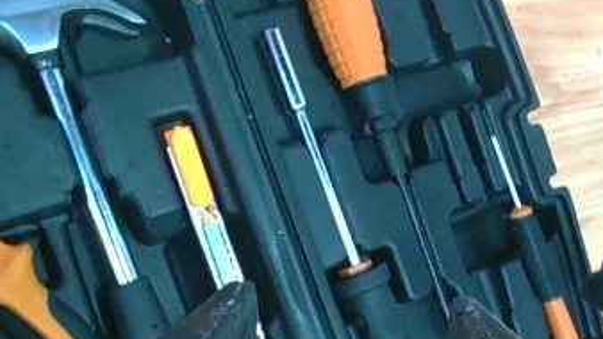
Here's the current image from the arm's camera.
Does the hammer seen at [15, 18] appear somewhere other than right of the photo's centre? Format: JSON

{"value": "yes"}

If the gripper shifted slightly left, as seen from its camera, would its distance to the hammer seen at [15, 18] become larger or smaller? Format: JSON

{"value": "smaller"}

Counting pixel columns from the left edge, does the case seen at [193, 68] come before the middle column? Format: JSON

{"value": "yes"}

